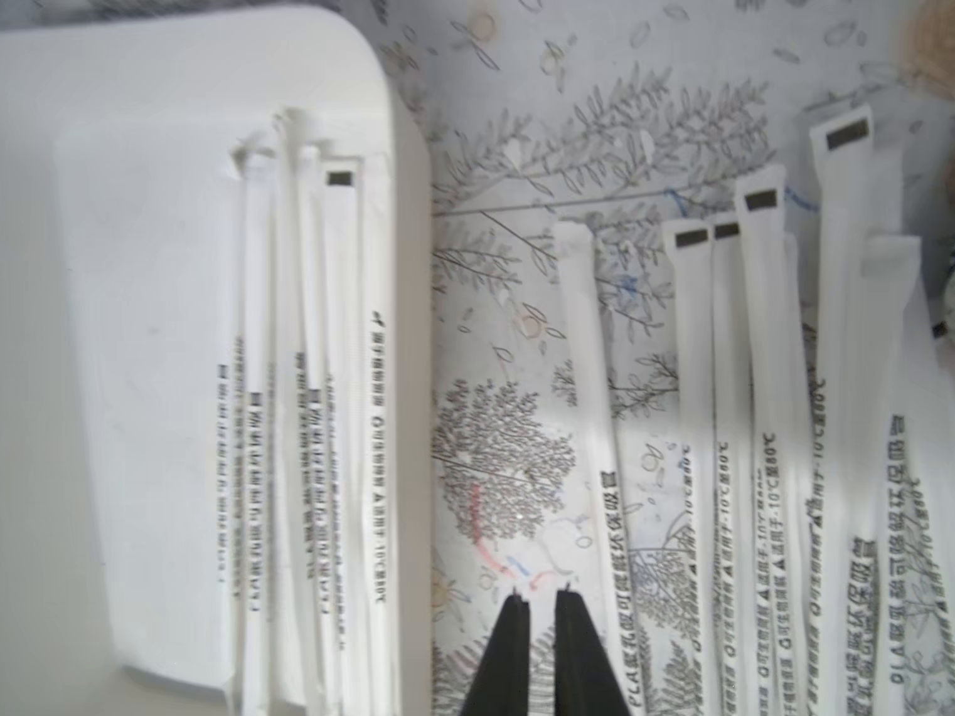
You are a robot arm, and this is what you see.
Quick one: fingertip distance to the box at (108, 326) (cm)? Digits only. 22.0
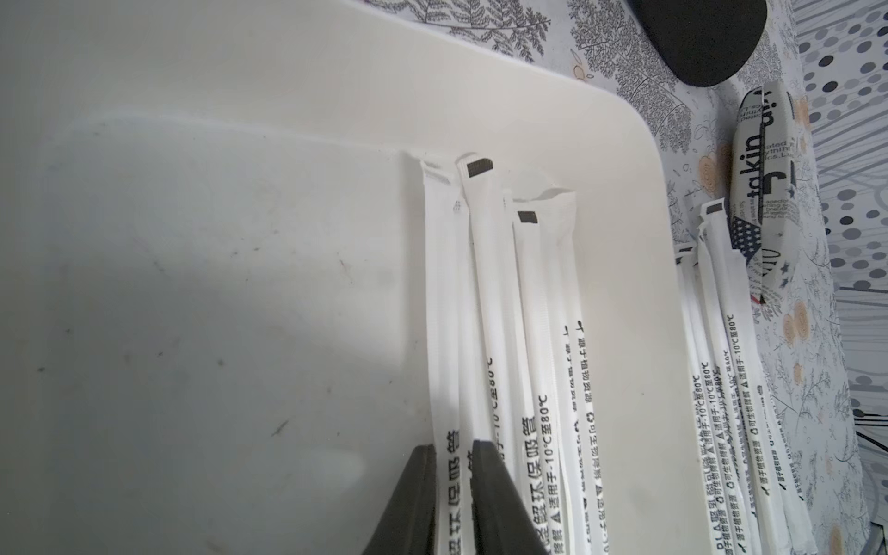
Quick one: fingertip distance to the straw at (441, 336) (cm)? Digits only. 3.4
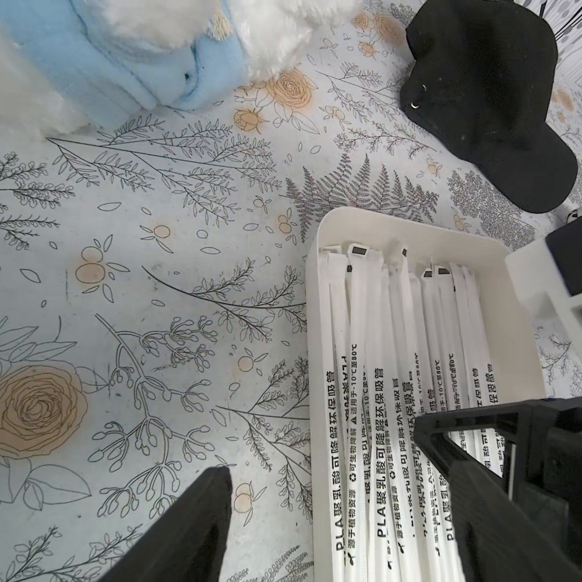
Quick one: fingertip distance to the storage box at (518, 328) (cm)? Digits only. 22.9
